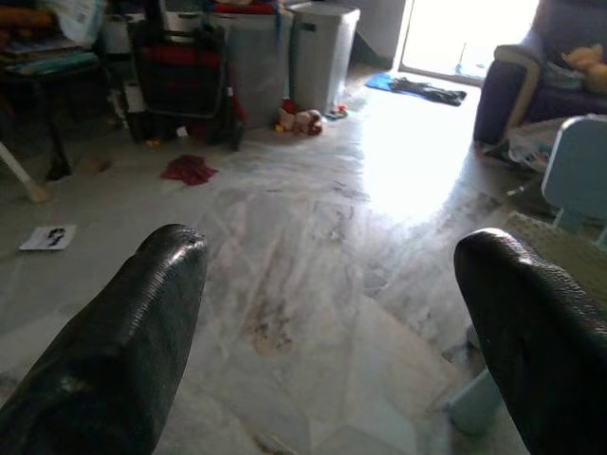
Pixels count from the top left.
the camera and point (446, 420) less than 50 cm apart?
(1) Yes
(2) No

2

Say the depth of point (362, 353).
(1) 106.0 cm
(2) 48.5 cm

1

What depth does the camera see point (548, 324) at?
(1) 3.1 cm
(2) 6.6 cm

2

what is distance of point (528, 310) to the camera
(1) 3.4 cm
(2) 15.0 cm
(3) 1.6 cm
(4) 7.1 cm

4

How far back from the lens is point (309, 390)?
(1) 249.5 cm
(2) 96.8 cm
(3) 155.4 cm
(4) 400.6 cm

2

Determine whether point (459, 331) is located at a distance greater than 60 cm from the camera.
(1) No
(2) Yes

2

